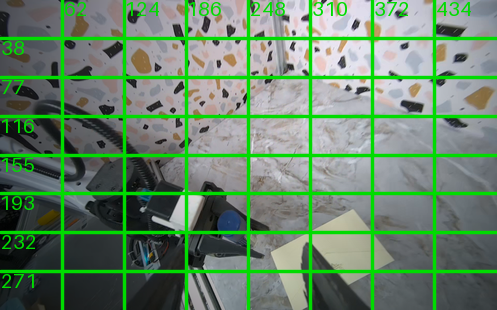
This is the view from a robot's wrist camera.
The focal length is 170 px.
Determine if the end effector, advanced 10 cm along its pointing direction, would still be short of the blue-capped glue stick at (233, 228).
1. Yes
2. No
2
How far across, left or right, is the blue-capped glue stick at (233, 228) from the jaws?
left 1.0 cm
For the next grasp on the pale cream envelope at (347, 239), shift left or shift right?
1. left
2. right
2
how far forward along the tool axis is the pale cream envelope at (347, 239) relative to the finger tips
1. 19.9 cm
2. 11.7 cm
1
